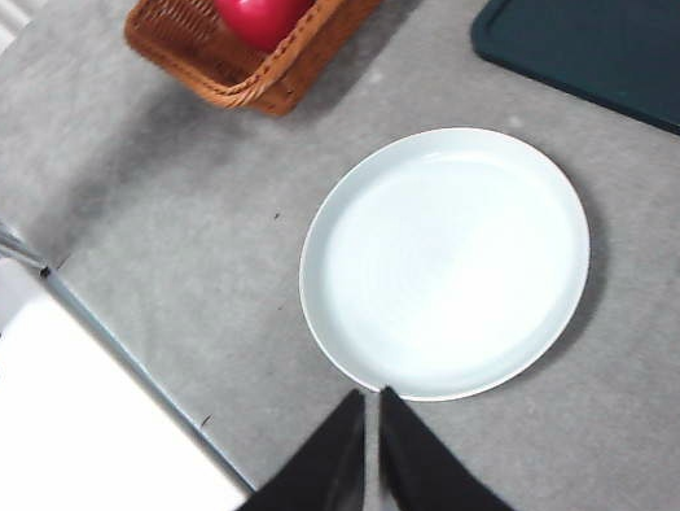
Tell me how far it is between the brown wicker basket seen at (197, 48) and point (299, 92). 0.135 m
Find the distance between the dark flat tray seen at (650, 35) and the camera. 0.379 m
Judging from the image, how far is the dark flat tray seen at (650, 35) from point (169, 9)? 0.396 m
